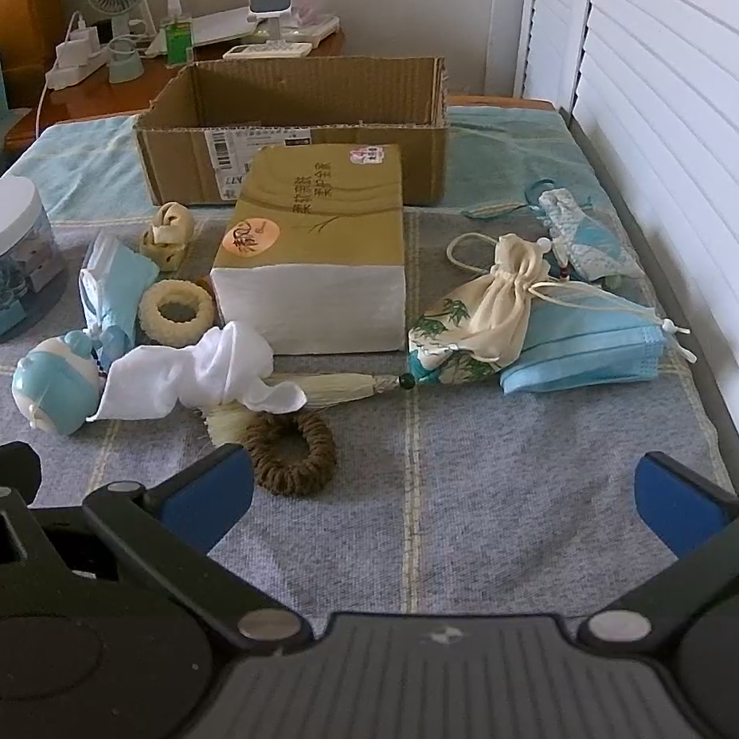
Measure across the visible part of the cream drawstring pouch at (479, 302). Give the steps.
True size ≈ 7.7 cm
Endpoints: (448, 383), (507, 234)
Size in pixels = √((507 - 448)² + (383 - 234)²) = 160 px
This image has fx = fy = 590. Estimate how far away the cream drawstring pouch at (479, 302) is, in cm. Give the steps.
Depth = focal length · true size / size in pixels = 590 · 7.7 / 160 = 28.4 cm
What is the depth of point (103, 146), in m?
0.49
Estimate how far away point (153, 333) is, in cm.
28.7
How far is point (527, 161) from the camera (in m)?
0.48
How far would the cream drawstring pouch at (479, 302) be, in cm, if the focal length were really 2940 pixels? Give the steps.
Depth = focal length · true size / size in pixels = 2940 · 7.7 / 160 = 141.5 cm
